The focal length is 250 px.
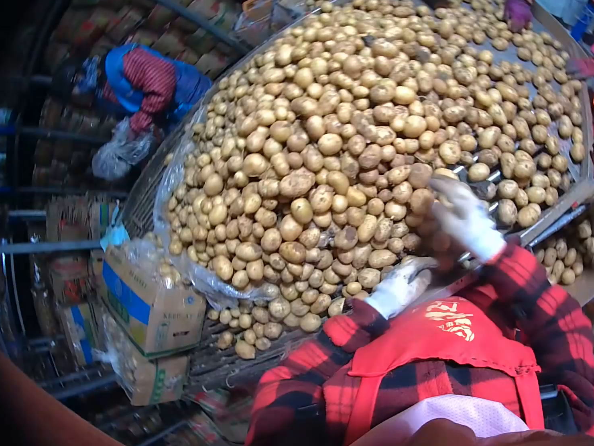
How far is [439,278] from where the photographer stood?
477 millimetres

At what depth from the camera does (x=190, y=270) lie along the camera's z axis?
2.093 feet

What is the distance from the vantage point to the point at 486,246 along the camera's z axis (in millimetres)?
290

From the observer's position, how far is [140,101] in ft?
2.635

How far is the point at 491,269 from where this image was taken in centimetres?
28.7

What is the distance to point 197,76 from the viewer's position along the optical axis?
0.959m

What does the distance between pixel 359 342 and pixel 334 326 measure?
5.4cm

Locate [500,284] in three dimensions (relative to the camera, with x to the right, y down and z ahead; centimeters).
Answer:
(31.0, 9.2, 27.4)

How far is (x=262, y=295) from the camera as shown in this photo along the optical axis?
1.948 feet

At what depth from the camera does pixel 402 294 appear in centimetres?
38.2

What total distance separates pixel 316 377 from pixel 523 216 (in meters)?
0.538

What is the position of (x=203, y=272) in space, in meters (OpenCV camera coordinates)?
(-0.254, 0.127, 0.617)

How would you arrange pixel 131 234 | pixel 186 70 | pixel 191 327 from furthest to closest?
pixel 131 234
pixel 186 70
pixel 191 327

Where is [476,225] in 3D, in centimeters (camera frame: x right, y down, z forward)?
(26.6, 0.0, 29.5)

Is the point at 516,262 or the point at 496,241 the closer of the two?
the point at 516,262

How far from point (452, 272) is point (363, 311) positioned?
258 mm

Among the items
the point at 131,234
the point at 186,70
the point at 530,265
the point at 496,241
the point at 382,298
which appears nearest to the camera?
the point at 530,265

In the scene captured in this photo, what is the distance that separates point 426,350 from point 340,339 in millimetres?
180

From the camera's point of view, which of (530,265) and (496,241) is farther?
(496,241)

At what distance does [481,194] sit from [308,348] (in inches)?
19.17

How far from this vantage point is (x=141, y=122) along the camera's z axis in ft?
2.728

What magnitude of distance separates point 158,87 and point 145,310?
31.36 inches

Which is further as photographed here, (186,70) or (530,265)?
(186,70)
